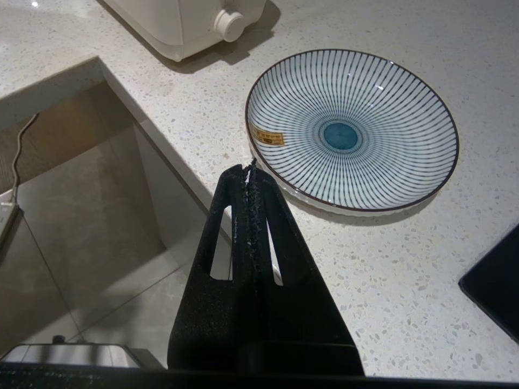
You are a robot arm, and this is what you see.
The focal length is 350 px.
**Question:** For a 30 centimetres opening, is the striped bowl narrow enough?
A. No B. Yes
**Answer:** B.

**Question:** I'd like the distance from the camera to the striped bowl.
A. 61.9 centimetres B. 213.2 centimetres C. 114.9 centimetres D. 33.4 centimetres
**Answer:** D.

